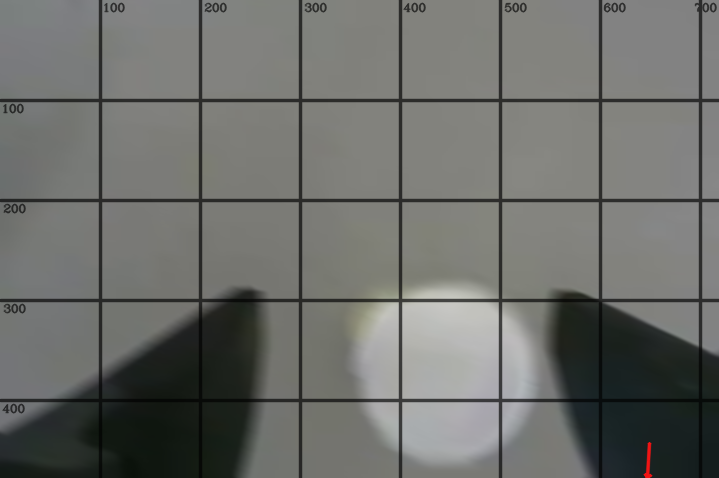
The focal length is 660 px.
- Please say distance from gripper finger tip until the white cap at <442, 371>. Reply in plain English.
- About 1 cm.
